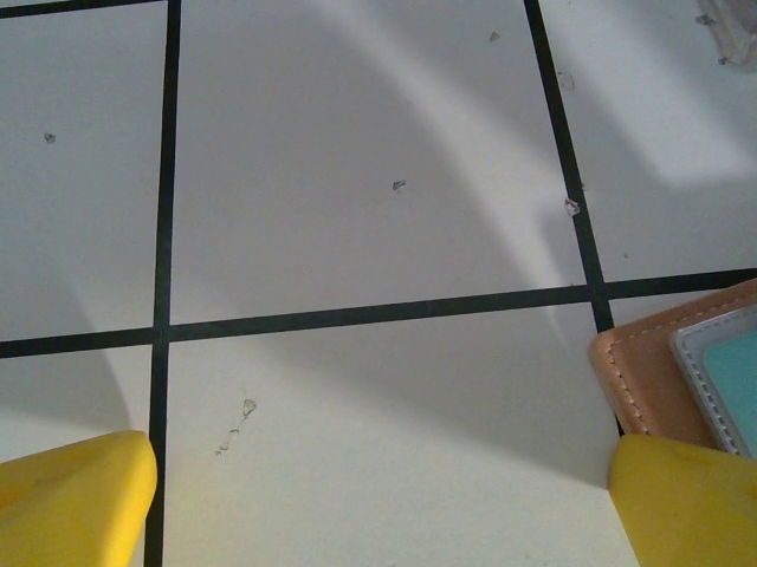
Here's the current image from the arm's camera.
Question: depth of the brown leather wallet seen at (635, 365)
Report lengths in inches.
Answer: 3.9 inches

